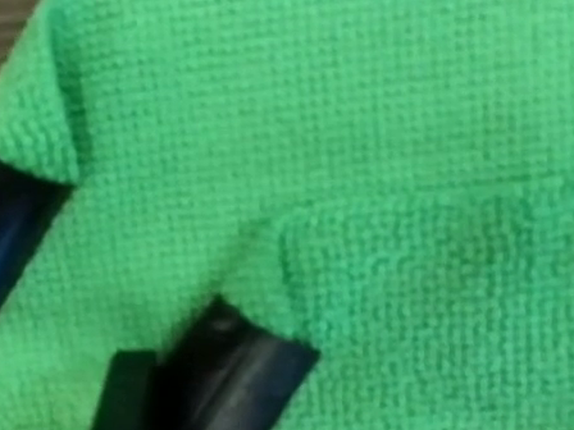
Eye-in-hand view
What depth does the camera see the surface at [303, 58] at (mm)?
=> About 147 mm from the camera.
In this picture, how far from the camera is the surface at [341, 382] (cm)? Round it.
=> The camera is 15 cm from the surface at [341, 382].
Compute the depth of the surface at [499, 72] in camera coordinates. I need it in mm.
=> About 146 mm.
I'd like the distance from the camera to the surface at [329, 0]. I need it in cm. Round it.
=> Somewhere near 15 cm.
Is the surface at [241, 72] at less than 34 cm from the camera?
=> yes
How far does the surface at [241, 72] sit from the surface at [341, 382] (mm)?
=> Straight line: 53 mm.
